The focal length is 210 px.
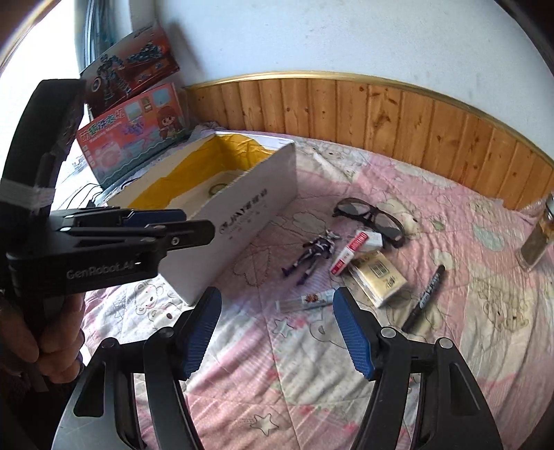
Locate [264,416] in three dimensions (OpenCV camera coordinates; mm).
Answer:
(-14, 199, 170)

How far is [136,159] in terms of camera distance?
0.71 meters

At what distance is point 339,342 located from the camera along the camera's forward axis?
0.23 meters

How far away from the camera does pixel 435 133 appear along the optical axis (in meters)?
0.40

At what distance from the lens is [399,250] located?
309mm

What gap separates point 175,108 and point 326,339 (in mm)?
1006

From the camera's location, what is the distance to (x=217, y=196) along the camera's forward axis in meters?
0.25

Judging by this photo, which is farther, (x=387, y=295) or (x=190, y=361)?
(x=387, y=295)

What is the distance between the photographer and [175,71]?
0.60 metres

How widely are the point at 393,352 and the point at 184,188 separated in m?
0.48

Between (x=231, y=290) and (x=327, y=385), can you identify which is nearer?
(x=327, y=385)

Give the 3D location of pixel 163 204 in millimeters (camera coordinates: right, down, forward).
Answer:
(-246, -65, 412)

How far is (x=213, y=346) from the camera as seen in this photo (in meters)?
0.24

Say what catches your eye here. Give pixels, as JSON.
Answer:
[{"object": "small clear tube", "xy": [304, 300]}]

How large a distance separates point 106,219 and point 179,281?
13.8cm

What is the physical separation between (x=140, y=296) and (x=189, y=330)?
0.965 ft

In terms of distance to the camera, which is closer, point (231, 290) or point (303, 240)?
point (231, 290)

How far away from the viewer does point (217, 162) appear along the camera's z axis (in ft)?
1.63
